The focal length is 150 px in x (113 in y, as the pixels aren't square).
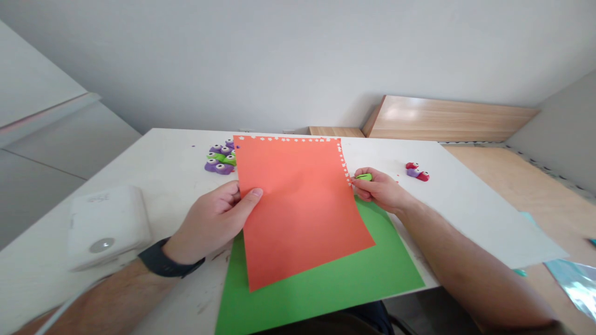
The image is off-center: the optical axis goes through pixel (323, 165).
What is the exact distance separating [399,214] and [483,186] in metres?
0.369

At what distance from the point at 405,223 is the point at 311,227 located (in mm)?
178

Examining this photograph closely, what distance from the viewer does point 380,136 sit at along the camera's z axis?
3.591 ft

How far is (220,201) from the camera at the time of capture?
0.635 feet

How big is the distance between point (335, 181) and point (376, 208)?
0.127 metres

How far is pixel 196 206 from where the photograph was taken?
0.181 m

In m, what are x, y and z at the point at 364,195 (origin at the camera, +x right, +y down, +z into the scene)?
(0.085, 0.082, 0.299)

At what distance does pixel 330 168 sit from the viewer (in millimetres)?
305

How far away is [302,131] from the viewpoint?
1045 millimetres

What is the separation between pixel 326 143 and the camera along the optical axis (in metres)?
0.319

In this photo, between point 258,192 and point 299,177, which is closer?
point 258,192

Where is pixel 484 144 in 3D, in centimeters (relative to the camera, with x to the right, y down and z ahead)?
(165.8, -27.5, 147.9)

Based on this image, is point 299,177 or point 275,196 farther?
point 299,177

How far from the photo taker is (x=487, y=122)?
1.272 meters

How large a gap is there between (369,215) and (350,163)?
0.203 meters

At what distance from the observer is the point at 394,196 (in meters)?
0.261

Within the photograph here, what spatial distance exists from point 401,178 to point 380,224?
0.201 metres

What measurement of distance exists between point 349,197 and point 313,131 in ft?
2.725

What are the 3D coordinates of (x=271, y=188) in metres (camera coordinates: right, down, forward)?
(-0.086, 0.051, 0.245)

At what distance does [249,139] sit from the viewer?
0.241 metres
